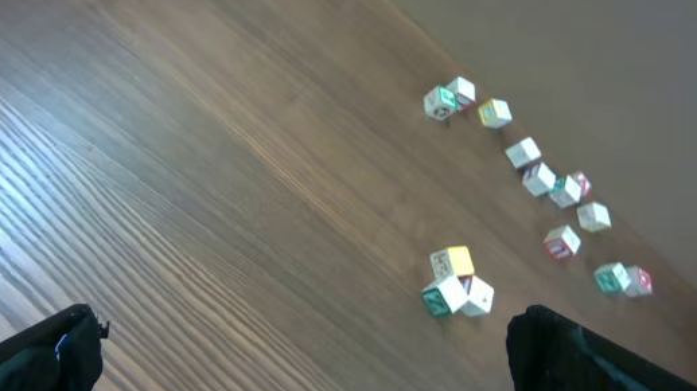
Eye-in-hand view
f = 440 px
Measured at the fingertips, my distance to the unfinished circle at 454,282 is 0.388 meters.
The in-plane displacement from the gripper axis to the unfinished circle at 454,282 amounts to 0.145 meters to the right and 0.224 meters down.
